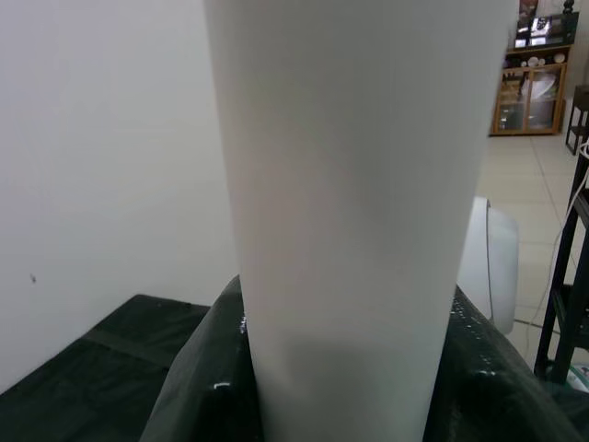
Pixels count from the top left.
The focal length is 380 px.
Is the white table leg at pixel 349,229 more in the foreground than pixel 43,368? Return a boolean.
True

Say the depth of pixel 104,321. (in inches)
21.5 in.

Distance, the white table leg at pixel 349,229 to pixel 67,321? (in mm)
586 mm.

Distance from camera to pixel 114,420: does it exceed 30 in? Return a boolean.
False

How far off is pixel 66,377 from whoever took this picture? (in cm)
45.3 cm.

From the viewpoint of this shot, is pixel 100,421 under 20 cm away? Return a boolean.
False

